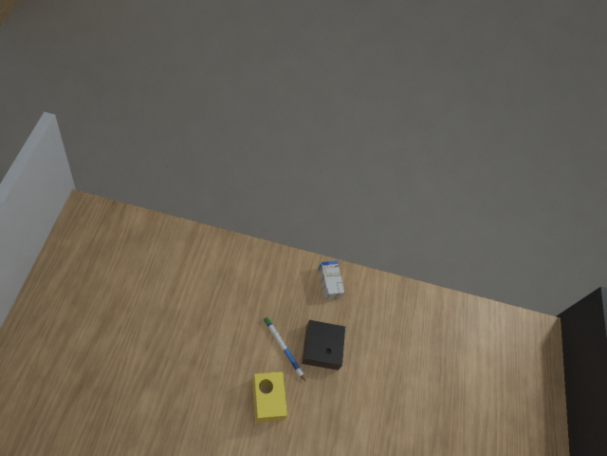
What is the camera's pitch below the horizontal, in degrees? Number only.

57

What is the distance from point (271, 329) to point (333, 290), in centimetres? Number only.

15.0

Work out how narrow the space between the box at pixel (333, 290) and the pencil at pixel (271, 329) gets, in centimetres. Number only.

12.5

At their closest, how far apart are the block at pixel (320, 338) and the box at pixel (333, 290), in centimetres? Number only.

6.2

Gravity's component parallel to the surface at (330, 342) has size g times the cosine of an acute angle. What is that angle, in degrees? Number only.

90

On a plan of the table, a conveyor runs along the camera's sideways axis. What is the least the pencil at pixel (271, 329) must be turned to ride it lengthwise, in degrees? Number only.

56

